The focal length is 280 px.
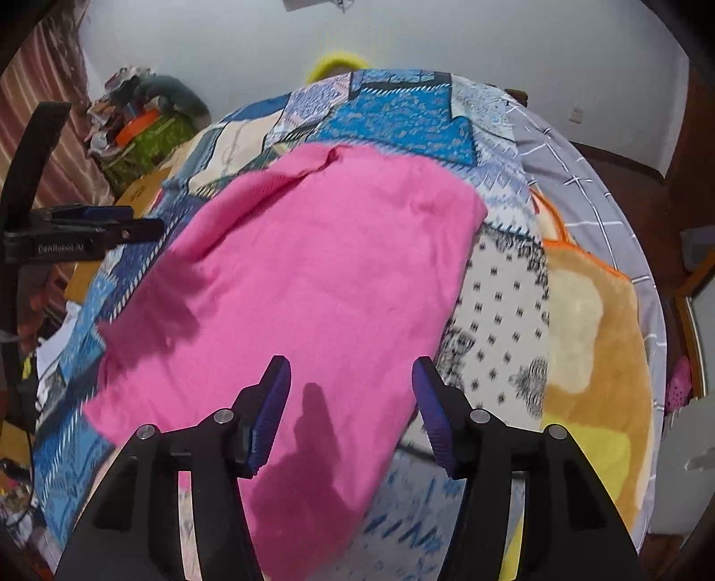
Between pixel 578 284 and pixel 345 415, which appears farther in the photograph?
pixel 578 284

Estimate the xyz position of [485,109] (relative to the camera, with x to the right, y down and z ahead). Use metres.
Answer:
(0.252, -0.348, 0.376)

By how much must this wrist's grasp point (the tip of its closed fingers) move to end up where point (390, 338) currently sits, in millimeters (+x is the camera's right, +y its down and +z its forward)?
(24, -11, 38)

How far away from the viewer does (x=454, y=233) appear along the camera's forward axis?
0.676 ft

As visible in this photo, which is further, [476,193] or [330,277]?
[476,193]

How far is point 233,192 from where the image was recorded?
0.223 metres

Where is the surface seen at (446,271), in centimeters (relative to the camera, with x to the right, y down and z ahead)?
(7.3, -1.9, 19.6)

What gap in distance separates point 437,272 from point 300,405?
13.1 cm

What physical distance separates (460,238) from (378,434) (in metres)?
0.158

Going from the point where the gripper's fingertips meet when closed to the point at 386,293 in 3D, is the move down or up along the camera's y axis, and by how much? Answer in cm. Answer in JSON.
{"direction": "up", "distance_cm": 3.9}

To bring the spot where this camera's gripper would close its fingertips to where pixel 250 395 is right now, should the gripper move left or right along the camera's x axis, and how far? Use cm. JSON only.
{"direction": "left", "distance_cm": 3.5}

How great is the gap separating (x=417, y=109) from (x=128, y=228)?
48.0 centimetres

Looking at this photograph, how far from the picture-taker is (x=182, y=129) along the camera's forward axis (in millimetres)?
1225

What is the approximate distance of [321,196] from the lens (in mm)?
233

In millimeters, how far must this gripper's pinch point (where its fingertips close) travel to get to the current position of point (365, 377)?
25

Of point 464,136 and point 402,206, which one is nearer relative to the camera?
point 402,206

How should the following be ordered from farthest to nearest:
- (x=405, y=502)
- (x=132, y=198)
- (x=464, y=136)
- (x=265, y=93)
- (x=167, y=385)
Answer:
(x=265, y=93)
(x=132, y=198)
(x=464, y=136)
(x=167, y=385)
(x=405, y=502)

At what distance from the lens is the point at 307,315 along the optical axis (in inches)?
7.01

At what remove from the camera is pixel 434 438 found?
0.265 ft

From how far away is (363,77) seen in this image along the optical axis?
473 mm

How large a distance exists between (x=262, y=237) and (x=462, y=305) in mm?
168

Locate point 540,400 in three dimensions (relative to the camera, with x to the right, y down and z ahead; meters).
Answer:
(0.138, 0.074, 0.154)

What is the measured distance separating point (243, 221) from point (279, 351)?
0.428 feet

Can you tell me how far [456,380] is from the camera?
16.9cm

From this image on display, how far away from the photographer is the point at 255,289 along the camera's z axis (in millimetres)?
197

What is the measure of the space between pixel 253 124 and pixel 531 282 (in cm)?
65.8

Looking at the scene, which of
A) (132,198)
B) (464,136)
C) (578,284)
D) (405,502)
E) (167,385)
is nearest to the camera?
(405,502)
